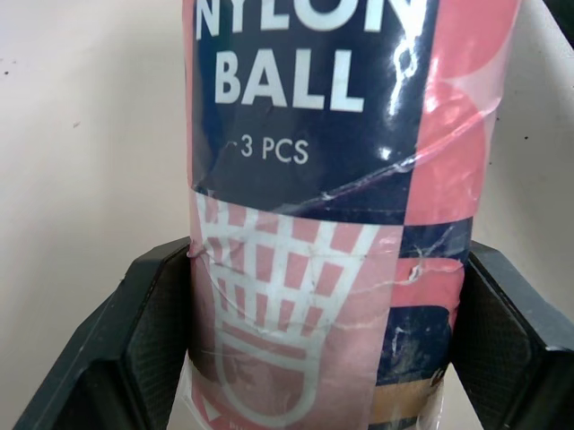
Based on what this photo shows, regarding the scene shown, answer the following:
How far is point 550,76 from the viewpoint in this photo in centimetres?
19.4

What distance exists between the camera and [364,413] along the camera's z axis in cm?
6.5

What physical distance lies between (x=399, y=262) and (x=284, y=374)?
0.03 meters

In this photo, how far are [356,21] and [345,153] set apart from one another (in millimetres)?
20

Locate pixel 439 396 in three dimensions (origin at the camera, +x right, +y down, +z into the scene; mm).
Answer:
(32, 39, 75)

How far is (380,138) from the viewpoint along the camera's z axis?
5.7cm

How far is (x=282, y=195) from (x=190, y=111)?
0.03 meters

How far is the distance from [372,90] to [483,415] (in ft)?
0.21

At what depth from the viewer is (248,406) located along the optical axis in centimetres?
6.9

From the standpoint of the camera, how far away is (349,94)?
5.6 cm

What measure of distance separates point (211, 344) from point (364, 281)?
35 millimetres

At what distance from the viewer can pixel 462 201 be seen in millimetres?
62

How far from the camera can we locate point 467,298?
73 mm

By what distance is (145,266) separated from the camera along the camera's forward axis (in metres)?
0.07

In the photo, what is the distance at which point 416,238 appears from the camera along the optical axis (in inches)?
2.38

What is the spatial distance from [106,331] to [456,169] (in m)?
0.07

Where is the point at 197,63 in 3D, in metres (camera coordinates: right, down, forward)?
(-0.017, -0.029, 0.067)

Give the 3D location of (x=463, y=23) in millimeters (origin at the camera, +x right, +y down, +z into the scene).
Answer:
(28, -30, 56)
